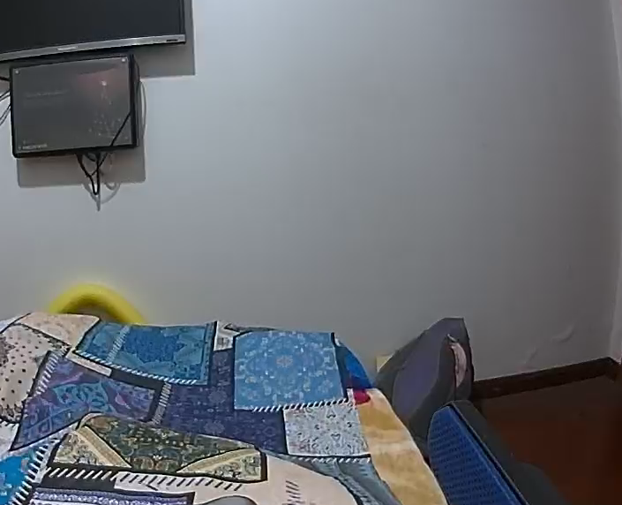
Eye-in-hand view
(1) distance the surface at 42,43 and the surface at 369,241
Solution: 1.20 m
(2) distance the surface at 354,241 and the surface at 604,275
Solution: 1.12 m
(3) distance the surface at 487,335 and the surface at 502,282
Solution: 0.20 m
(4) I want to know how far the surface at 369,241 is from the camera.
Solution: 1.79 m
